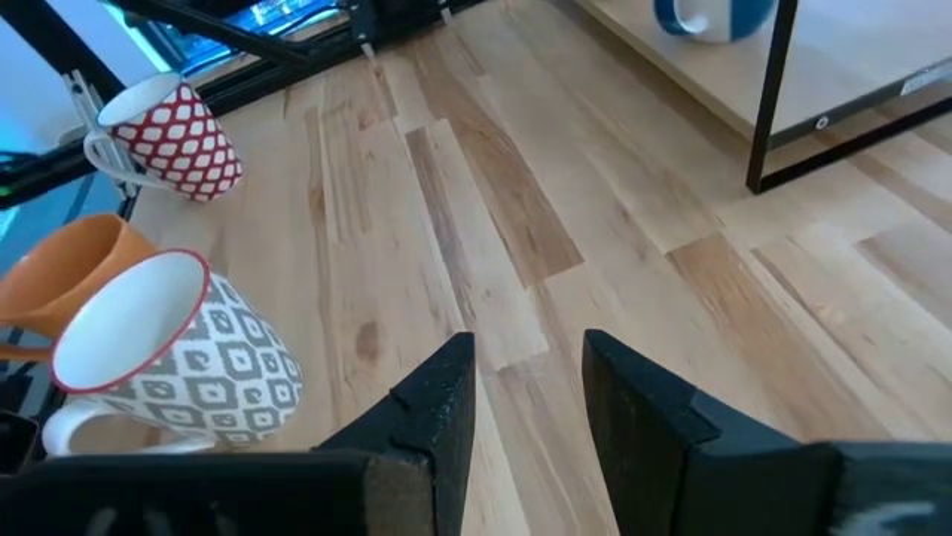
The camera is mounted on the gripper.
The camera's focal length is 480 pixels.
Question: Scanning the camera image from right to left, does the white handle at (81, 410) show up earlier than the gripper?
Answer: no

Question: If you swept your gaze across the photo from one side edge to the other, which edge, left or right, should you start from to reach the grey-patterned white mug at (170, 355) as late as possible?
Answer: right

